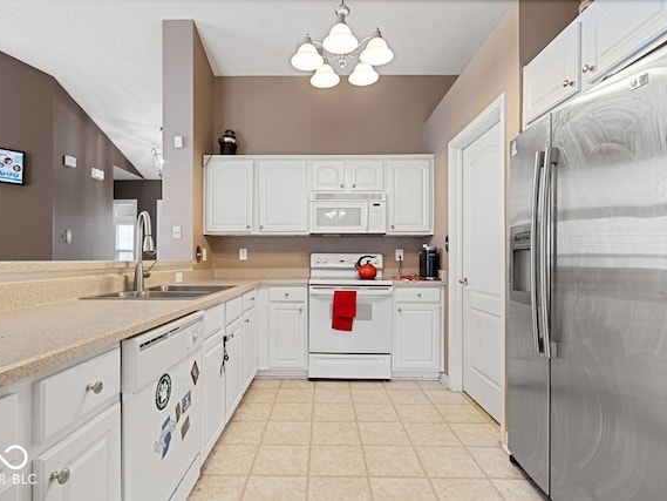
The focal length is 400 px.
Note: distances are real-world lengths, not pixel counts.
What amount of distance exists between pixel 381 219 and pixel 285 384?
1725mm

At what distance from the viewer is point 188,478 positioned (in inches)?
65.8

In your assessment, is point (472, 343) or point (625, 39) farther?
point (472, 343)

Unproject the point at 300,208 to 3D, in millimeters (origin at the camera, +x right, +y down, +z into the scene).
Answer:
(-320, -407, 3807)

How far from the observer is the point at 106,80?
175 inches

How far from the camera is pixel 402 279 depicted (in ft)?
11.8

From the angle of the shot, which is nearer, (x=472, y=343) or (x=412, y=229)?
(x=472, y=343)

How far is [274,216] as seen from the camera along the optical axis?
3803 mm

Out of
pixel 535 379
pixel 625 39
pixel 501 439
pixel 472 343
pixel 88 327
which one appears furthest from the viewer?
pixel 472 343

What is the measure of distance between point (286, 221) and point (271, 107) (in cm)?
127

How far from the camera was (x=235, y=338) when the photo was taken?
2559mm

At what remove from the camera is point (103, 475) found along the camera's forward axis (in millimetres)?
1031

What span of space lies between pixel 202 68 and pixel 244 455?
3267 mm

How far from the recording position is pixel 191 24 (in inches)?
132

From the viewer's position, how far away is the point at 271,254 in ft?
13.4

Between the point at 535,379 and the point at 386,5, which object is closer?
the point at 535,379

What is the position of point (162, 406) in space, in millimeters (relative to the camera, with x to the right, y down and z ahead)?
(-605, 550, 1377)

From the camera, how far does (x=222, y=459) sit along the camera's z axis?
207 centimetres

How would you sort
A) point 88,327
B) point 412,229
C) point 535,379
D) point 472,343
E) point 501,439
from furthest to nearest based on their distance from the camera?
1. point 412,229
2. point 472,343
3. point 501,439
4. point 535,379
5. point 88,327

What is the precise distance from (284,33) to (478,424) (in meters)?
3.47

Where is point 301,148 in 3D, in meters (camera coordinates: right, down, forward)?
(-0.34, -1.07, 4.14)

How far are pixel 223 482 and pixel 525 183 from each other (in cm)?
199

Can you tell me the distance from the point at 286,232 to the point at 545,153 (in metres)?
2.55
